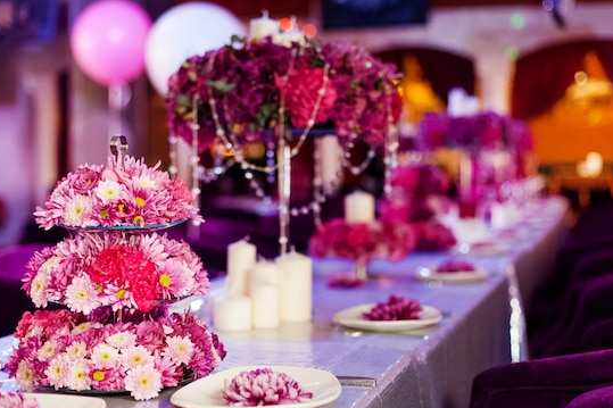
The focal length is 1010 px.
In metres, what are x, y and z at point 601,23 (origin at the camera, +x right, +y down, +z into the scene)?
(3.50, -2.15, 11.97)

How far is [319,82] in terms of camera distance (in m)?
2.81

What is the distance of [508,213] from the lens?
22.9 ft

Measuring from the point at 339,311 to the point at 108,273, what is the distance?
1.24 meters

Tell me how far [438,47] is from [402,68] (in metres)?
0.53

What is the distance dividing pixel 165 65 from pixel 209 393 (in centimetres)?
378

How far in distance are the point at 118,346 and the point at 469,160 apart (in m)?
4.98

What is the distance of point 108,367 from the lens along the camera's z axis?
178 cm

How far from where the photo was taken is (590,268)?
4671 millimetres

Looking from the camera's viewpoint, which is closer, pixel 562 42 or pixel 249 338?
pixel 249 338

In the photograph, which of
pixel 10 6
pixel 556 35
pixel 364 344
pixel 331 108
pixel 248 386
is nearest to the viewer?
pixel 248 386

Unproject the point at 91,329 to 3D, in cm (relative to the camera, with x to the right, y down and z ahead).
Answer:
(-39, 23, 181)

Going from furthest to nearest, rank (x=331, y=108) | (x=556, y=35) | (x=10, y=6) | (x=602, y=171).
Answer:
(x=602, y=171), (x=556, y=35), (x=10, y=6), (x=331, y=108)

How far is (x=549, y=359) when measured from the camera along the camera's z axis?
7.22 feet

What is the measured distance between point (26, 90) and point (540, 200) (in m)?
6.59

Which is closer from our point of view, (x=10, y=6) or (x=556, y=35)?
(x=10, y=6)

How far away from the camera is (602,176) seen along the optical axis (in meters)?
15.9

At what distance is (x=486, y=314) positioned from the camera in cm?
341

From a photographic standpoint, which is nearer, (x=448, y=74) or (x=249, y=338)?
(x=249, y=338)

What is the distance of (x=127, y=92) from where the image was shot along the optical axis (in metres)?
8.86

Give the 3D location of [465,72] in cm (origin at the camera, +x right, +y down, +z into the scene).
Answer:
(200, -166, 1264)

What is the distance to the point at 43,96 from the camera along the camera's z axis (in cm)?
1306

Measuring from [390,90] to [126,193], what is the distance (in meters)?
1.41
